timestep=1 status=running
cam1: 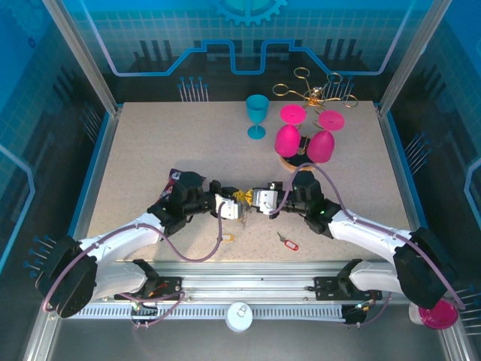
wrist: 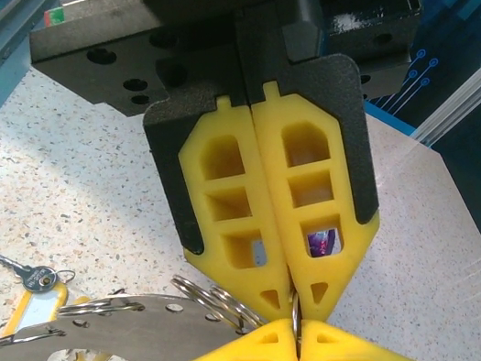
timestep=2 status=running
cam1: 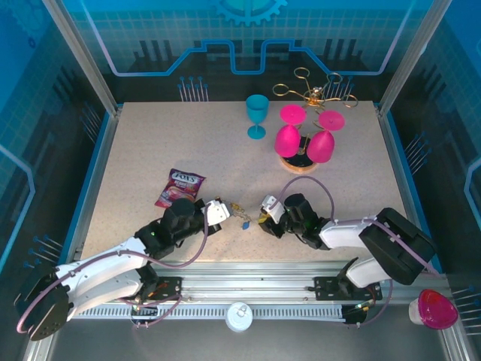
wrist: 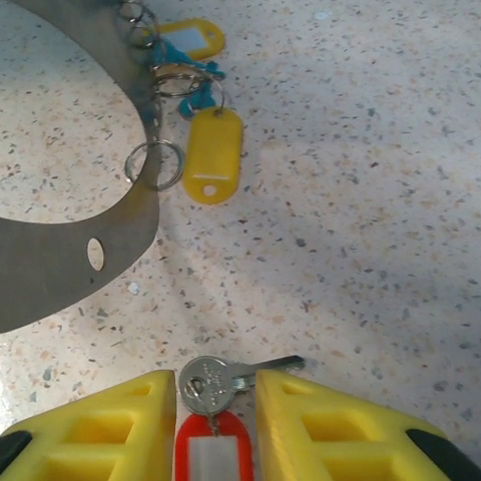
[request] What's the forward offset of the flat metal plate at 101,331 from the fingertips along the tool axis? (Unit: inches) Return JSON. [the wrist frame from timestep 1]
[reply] {"value_in": 0.8}
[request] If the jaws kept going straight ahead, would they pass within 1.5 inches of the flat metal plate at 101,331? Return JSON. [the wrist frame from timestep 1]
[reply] {"value": false}
